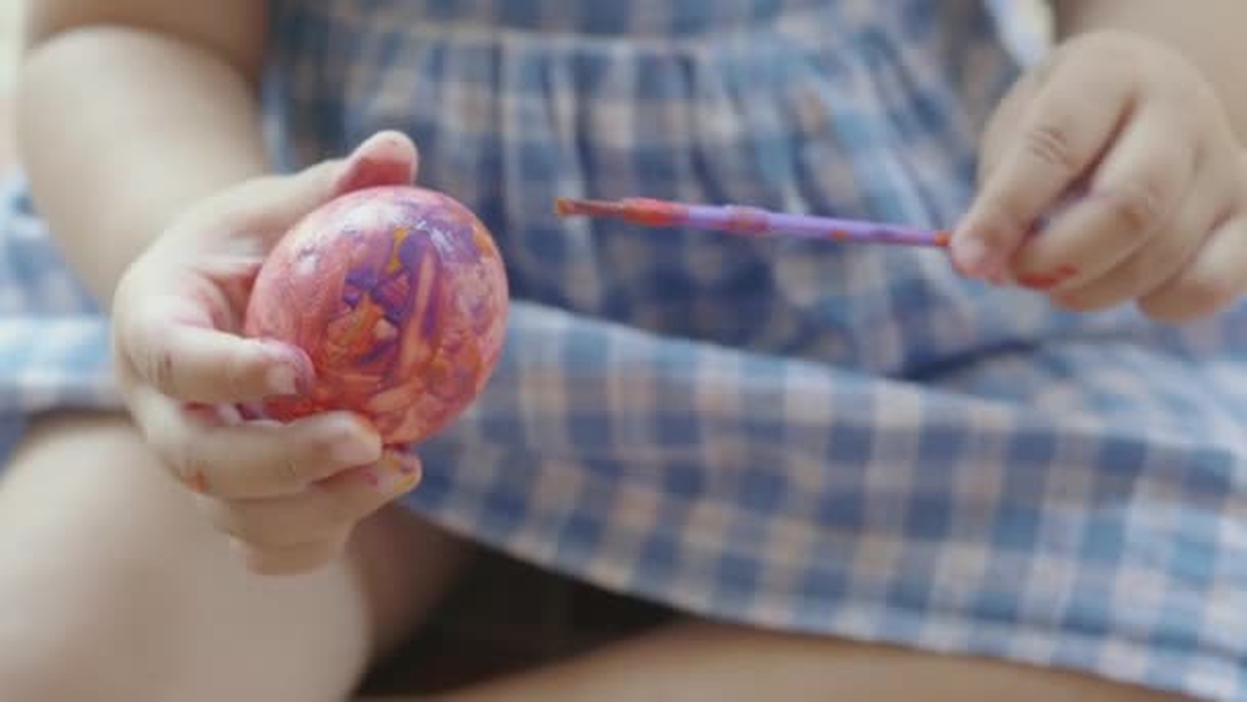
Input: I'm wondering whether the painted egg seen at (386, 308) is less wide than 2 centimeters. Reply YES or NO.
Output: NO
